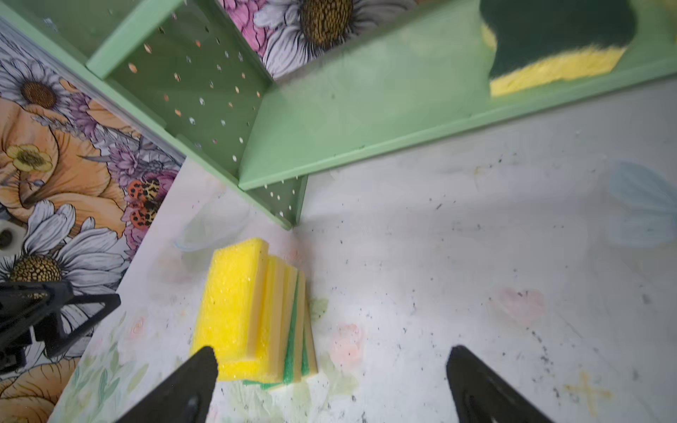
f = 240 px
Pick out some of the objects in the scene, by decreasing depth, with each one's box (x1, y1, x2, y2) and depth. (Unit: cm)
yellow sponge: [293, 271, 306, 382]; 29.4 cm
yellow sponge: [279, 265, 298, 369]; 28.9 cm
yellow sponge: [301, 295, 318, 379]; 26.9 cm
yellow sponge: [243, 271, 310, 390]; 25.8 cm
yellow sponge: [191, 239, 268, 363]; 22.6 cm
green shelf: [239, 0, 677, 189]; 22.1 cm
yellow sponge: [218, 256, 286, 383]; 21.9 cm
yellow sponge: [480, 0, 637, 97]; 15.4 cm

